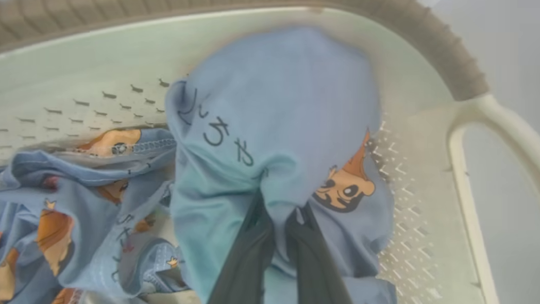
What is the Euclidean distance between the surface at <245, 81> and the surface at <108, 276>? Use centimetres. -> 11.4 cm
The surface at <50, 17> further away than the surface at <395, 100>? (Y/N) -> N
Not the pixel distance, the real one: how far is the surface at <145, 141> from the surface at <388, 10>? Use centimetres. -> 13.4 cm
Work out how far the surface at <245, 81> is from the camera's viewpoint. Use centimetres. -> 7.9 cm
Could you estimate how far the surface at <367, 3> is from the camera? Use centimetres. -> 8.3 cm
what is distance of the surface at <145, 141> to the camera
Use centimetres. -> 14.7 cm
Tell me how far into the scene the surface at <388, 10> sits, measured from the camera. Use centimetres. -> 8.2 cm
